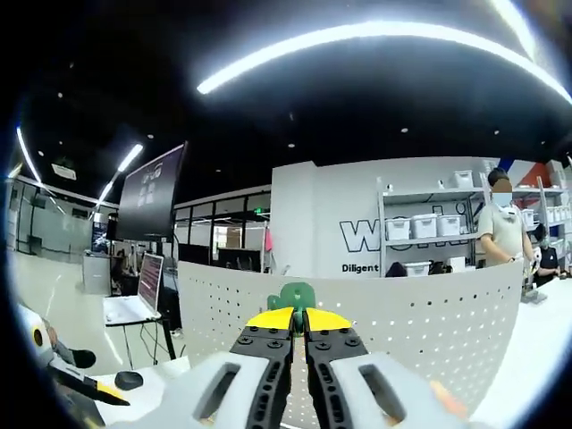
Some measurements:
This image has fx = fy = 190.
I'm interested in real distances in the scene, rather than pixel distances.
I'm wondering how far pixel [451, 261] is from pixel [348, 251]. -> 1.50 meters
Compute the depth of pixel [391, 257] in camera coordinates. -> 2.41 meters
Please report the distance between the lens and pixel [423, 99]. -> 1.47 meters
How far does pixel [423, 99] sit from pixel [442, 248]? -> 2.02 meters
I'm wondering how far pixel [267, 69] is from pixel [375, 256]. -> 2.67 meters
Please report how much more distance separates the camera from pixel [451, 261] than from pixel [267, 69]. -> 0.27 meters
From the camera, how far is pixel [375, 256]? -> 2.50 meters
